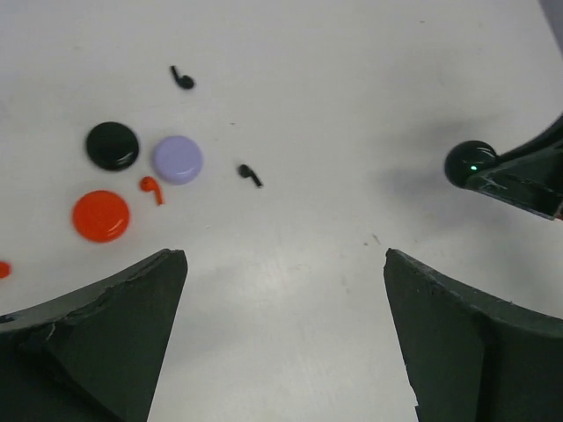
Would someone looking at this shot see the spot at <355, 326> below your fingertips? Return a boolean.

True.

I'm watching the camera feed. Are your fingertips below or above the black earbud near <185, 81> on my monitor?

Below.

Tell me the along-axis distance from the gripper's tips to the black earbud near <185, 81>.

Roughly 26.6 centimetres.

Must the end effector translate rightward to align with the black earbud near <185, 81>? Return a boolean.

False

